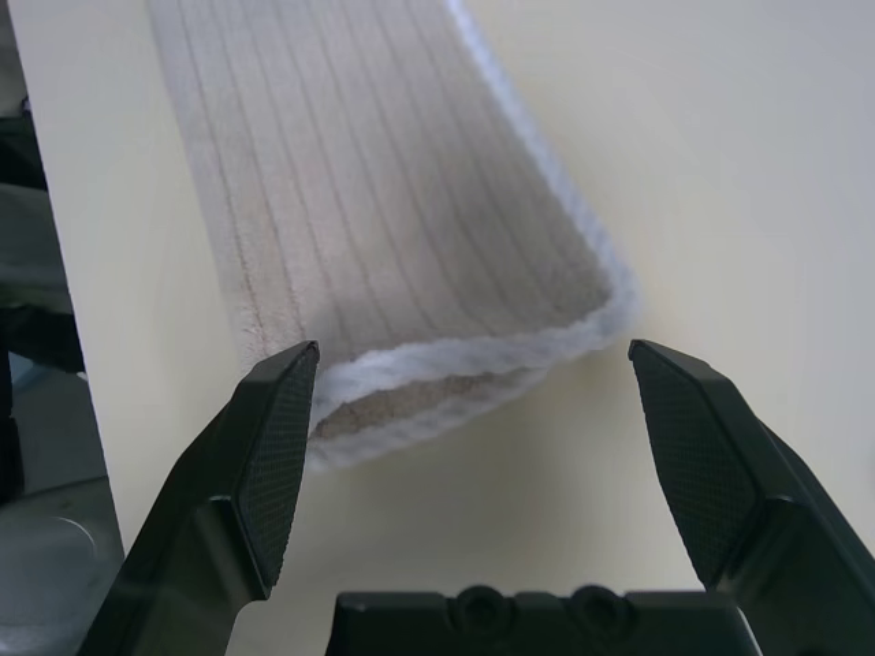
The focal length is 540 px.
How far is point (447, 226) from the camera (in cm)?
19.3
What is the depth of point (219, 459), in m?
0.09
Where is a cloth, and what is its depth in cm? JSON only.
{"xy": [397, 219], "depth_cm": 19.6}
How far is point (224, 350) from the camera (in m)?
0.19
